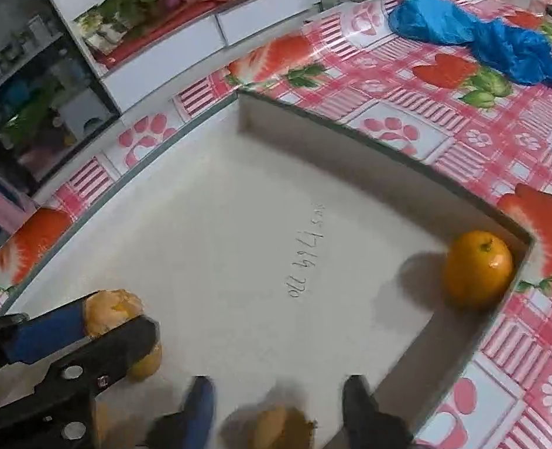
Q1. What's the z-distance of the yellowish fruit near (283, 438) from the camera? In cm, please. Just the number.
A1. 11.7

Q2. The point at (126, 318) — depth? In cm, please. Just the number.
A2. 14.2

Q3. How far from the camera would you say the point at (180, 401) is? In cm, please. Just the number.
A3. 15.3

